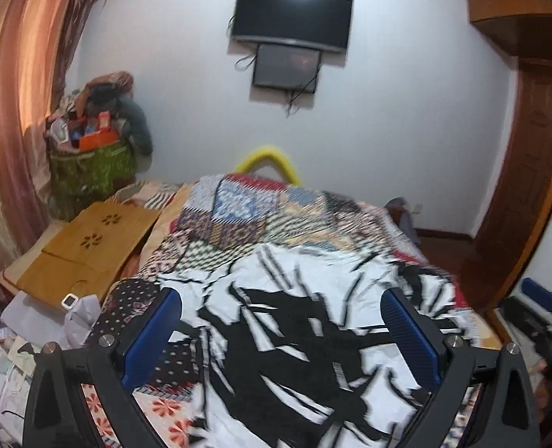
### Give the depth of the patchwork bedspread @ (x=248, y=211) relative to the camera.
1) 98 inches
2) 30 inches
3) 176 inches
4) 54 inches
2

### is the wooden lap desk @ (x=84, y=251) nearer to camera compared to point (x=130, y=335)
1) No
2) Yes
1

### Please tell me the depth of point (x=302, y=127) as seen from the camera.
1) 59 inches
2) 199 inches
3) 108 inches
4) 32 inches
1

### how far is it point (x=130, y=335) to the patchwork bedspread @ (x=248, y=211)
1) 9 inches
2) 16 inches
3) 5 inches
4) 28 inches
4

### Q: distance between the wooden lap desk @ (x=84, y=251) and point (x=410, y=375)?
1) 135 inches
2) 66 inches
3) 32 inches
3

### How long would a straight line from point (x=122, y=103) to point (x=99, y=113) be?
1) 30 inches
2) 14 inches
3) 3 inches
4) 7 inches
4

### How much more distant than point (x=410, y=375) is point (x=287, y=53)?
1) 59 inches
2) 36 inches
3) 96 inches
2

